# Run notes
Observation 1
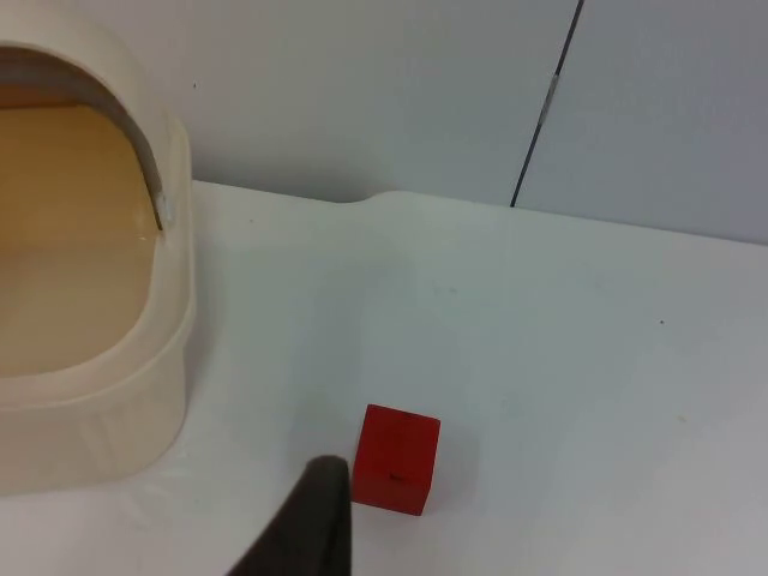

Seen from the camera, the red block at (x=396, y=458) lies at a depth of 46.3 centimeters.
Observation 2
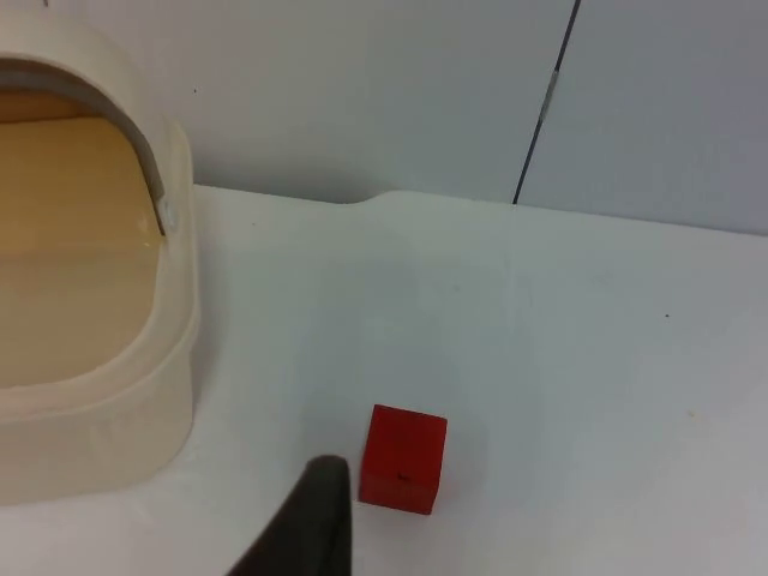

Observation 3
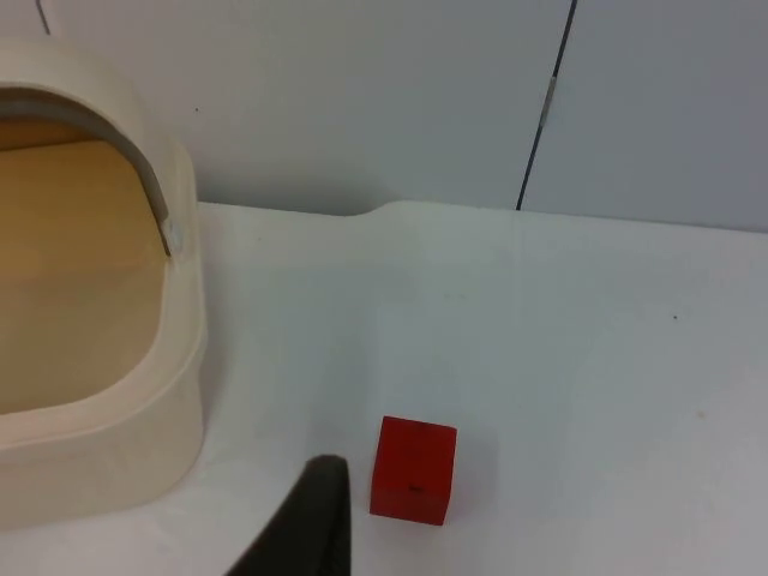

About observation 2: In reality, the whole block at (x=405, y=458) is 4.9 centimeters wide.
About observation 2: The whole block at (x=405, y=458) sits 46.4 centimeters from the camera.
